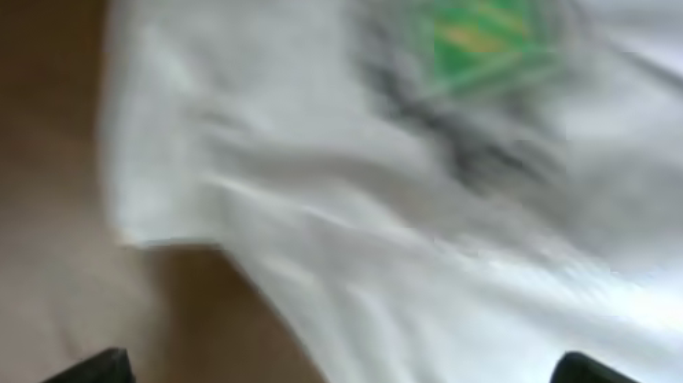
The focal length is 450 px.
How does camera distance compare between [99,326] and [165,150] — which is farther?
[99,326]

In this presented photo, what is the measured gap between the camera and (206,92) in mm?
315

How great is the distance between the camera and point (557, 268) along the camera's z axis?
25.2cm

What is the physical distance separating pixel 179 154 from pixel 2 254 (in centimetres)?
21.3

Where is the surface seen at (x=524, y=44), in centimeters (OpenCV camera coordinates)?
(10.2, -8.2, 25.1)

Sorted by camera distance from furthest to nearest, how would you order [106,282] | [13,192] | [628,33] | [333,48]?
[13,192], [106,282], [333,48], [628,33]

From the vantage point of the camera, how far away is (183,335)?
13.27 inches

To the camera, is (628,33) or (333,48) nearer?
(628,33)

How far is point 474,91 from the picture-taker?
10.25 inches

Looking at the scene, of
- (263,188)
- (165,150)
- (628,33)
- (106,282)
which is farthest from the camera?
(106,282)

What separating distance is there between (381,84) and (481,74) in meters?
0.059

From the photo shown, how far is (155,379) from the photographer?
13.74 inches

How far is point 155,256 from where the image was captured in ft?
1.114

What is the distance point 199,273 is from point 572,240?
25.0cm

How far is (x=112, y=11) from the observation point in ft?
1.101

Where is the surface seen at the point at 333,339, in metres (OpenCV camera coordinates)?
(-0.006, 0.100, 0.298)

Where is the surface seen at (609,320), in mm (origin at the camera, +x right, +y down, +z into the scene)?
(150, 72, 245)

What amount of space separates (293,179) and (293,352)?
121mm

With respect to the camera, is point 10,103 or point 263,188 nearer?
point 263,188

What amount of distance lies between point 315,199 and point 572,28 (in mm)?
178

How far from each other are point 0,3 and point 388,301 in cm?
39.2

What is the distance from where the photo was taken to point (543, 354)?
10.10 inches

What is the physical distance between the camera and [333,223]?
0.959 feet
